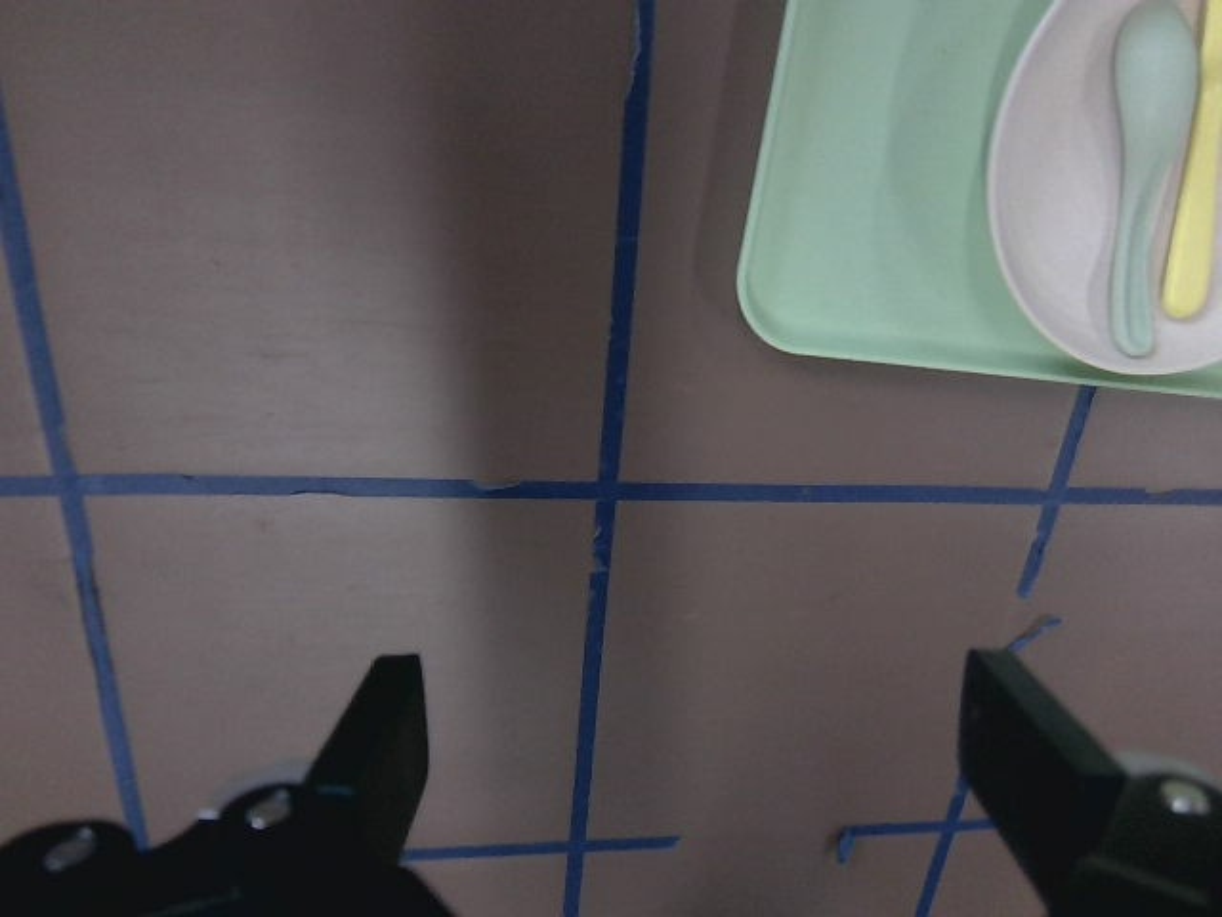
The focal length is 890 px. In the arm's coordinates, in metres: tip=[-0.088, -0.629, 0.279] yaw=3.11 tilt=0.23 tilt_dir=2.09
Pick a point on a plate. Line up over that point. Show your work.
Plate: at (1054, 151)
Going straight down, the gripper lands at: (591, 317)
Gap right in the image ≈ 0.208 m
Gap up in the image ≈ 0.063 m
Image right, in the arm's axes = (cos(yaw), sin(yaw)) = (cos(3.11), sin(3.11)) = (-1.000, 0.032)
Image up, in the arm's axes = (-sin(yaw), cos(yaw)) = (-0.032, -1.000)
Move = gap right × image right + gap up × image up = 0.208 × (-1.000, 0.032) + 0.063 × (-0.032, -1.000) = (-0.210, -0.056) m
Goal = tip + move = (-0.088, -0.629) + (-0.210, -0.056) = (-0.298, -0.685) m
Length of the move = √((-0.210)² + (-0.056)²) = 0.217 m
Lined up to begin with (within 0.02 m)? 0.217 ≥ 0.02, so no
